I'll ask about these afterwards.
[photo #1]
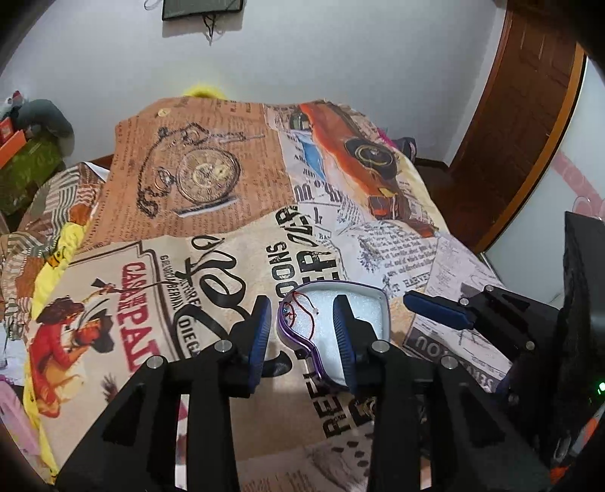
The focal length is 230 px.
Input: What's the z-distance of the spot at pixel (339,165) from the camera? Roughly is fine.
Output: 53 centimeters.
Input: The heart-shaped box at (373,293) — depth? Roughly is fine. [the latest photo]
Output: 21 centimeters.
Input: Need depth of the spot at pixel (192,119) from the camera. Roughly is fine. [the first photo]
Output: 43 centimeters.
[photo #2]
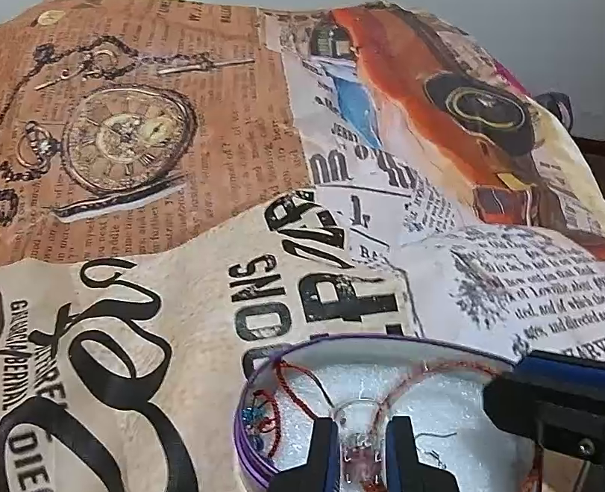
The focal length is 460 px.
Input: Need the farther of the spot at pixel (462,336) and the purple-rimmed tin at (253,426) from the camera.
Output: The spot at pixel (462,336).
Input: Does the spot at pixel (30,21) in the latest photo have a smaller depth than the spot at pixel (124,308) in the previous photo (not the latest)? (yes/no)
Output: No.
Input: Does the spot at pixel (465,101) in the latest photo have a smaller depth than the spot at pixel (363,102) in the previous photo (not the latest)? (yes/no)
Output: Yes.
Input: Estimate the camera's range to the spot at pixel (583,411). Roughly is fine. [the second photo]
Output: 9 centimeters.
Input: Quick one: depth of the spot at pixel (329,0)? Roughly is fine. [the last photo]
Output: 120 centimeters.
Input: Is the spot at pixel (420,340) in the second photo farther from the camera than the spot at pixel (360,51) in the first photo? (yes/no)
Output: No.
